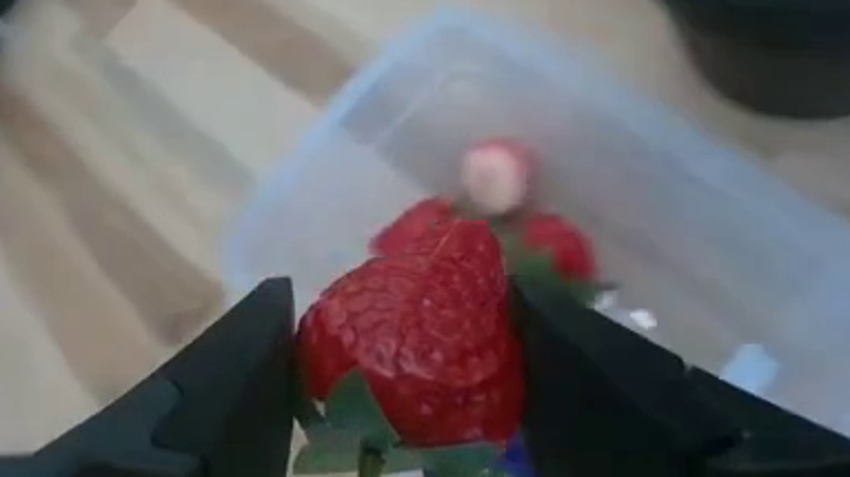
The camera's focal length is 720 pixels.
- Does the TCP fall short of the open tub at (706,269) after 0.19 meters along its heading?
- No
- What is the Euclidean distance from the gripper fingertips to the strawberry at (411,329)? Reply in plain English.
- 0.019 meters in a straight line.
- How much left-right adjustment before the fingers are lined up with the open tub at (706,269)? Reply in plain English.
- It comes to 0.120 meters to the right.
